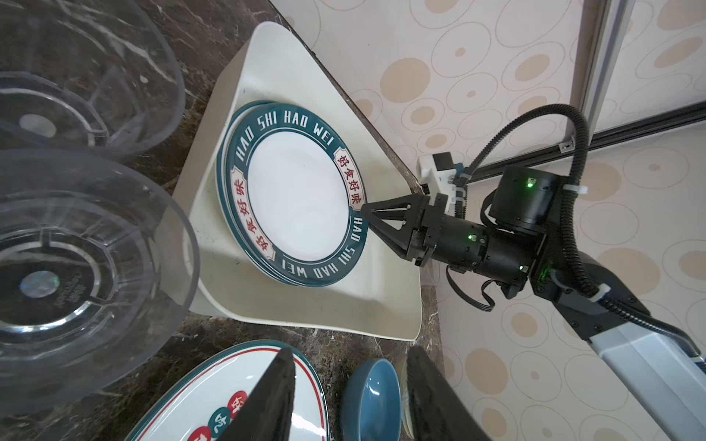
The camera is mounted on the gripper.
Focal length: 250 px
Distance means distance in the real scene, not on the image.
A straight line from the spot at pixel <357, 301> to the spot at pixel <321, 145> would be 225 millimeters long.
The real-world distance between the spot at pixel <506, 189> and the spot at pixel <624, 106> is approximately 592 millimeters.
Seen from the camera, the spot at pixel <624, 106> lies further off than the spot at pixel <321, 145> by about 244 millimeters.
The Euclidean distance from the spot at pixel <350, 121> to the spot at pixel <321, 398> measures 314 millimeters.
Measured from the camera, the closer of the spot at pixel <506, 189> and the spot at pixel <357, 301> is the spot at pixel <506, 189>.
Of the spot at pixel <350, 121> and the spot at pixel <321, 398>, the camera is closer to the spot at pixel <321, 398>.
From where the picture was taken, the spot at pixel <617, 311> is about 229 millimeters away.
